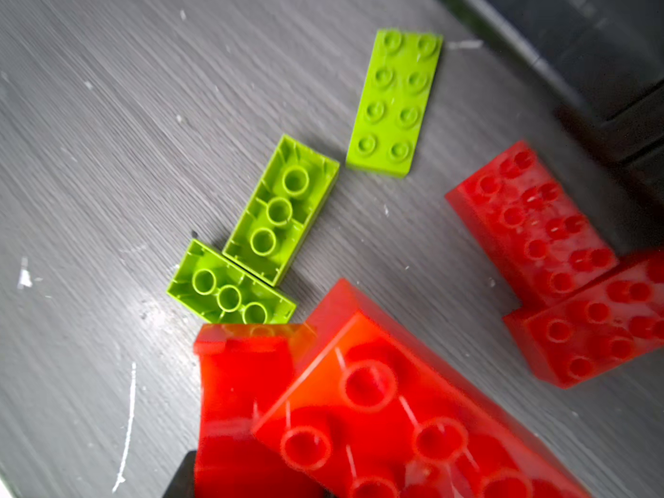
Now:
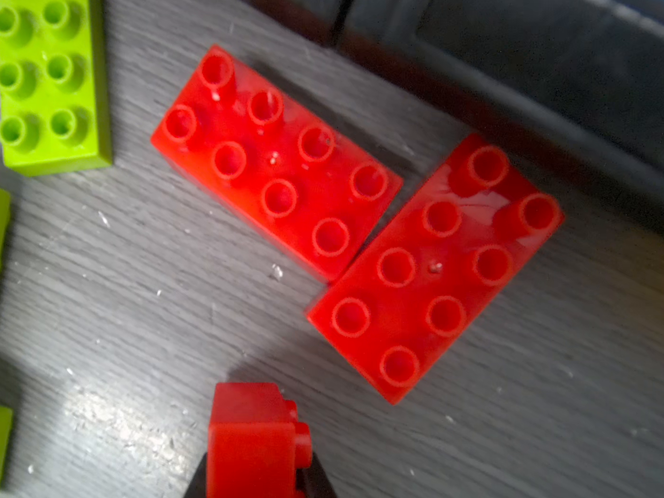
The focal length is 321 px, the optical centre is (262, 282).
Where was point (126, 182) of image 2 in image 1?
[409, 192]
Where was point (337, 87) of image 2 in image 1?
[580, 178]
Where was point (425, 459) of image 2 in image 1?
[548, 431]
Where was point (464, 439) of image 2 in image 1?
[580, 430]
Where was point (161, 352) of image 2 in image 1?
[396, 304]
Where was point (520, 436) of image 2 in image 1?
[621, 443]
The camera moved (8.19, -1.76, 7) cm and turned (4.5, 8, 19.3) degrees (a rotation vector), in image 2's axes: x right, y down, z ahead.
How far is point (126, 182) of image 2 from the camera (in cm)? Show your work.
Match in image 1: (409, 192)
Lens distortion: small
With the camera's turn undone = (409, 192) rotated by (-4.5, -8, -19.3) degrees = (325, 188)
Parallax in x = 325 - 126 = 199 px
Pixels from centre = 325 - 262 = 63 px
Depth = (focal length * move right - pixels from centre * move ahead) / parallax = (321 * 8.19 - 63 * 7) / 199 = (2628.99 - 441) / 199 = 2187.99 / 199 = 11.0 cm
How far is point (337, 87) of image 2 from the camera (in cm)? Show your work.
Match in image 1: (580, 178)
Lens distortion: small, but non-square pixels can throw off triangulation
Depth ≈ 10.3 cm
